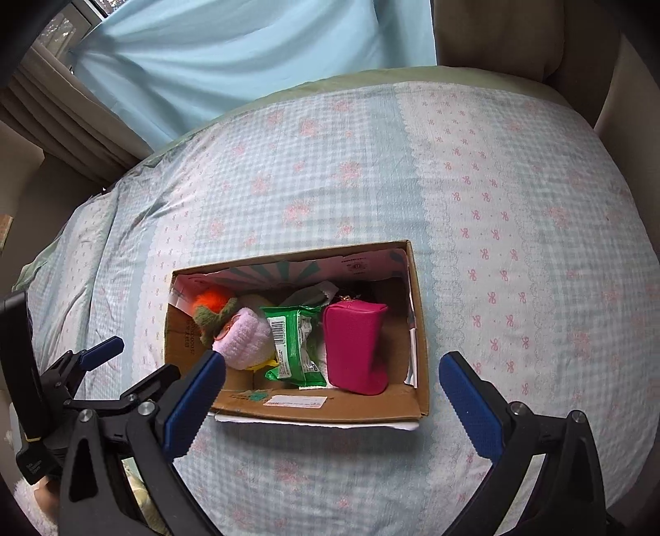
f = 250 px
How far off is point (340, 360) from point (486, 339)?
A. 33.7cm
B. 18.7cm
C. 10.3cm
B. 18.7cm
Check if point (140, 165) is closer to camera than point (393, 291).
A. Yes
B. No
B. No
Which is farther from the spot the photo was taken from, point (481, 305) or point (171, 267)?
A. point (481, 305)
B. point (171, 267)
B. point (171, 267)
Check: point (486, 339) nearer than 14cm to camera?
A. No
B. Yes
A. No
